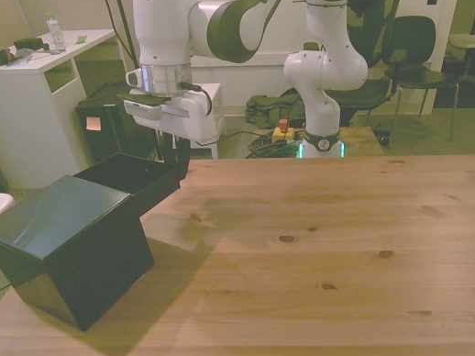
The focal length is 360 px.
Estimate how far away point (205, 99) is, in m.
0.59
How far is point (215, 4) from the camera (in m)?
0.60
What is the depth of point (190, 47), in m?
0.64
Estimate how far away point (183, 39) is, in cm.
59.7
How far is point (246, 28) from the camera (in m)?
0.58
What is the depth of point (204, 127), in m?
0.61
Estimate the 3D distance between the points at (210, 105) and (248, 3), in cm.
17.8
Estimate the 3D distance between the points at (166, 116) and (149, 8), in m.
0.18
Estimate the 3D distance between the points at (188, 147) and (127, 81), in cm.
16.2
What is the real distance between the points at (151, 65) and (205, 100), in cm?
10.5
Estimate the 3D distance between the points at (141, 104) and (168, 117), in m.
0.08
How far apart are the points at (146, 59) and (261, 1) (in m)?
0.22
